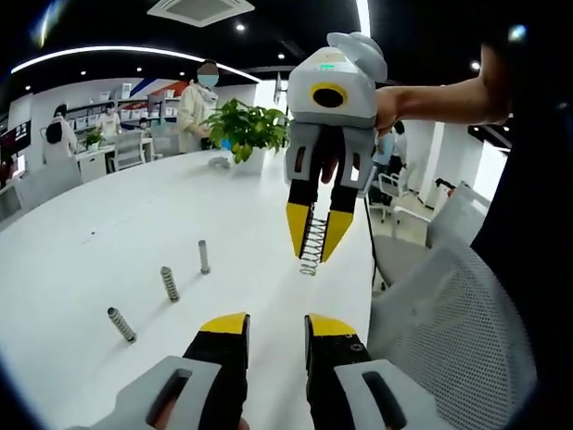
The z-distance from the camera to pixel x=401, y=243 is 41 in.
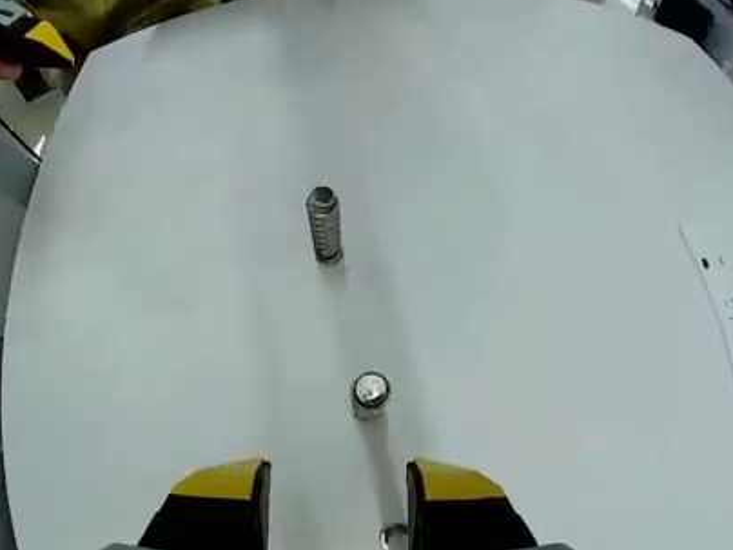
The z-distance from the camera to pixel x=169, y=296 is 8 in.
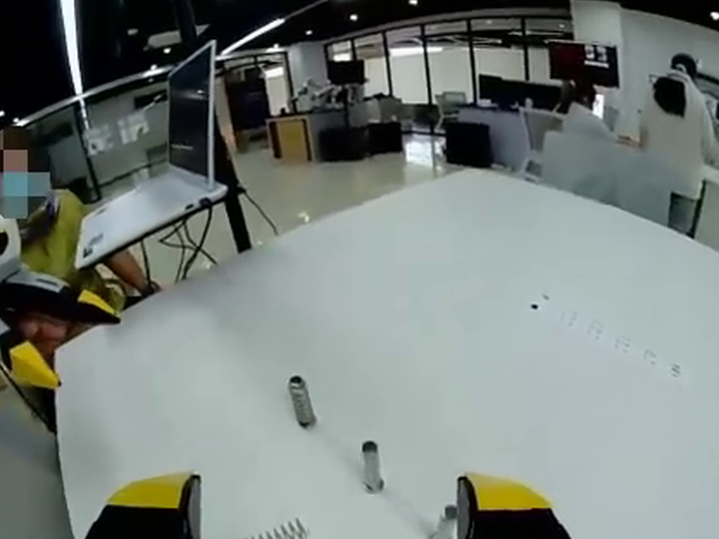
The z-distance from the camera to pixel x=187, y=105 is 22 in.
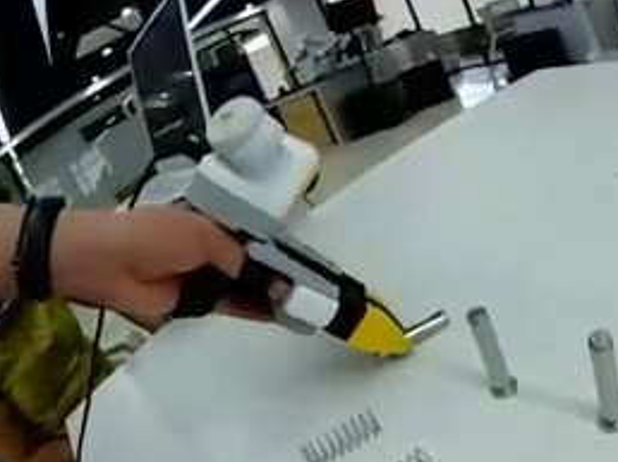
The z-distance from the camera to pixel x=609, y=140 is 21 in.
